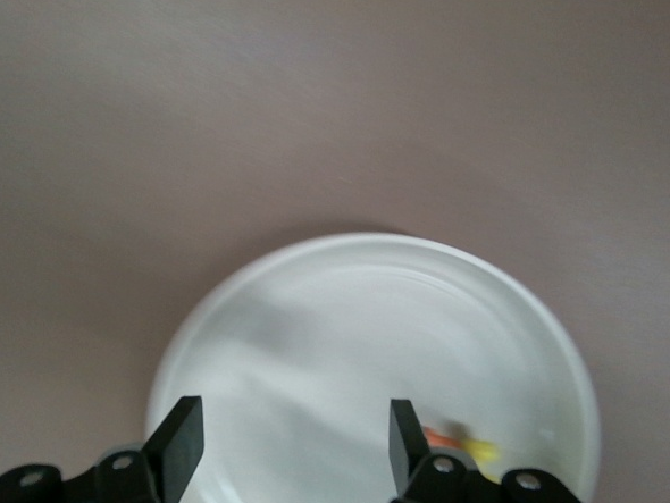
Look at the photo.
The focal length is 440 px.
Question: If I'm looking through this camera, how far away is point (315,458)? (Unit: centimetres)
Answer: 21.7

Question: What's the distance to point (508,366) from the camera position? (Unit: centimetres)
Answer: 20.5

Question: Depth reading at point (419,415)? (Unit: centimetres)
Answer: 21.4

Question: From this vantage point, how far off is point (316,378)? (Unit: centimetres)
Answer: 21.2

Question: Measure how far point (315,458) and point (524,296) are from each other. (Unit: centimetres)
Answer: 12.7

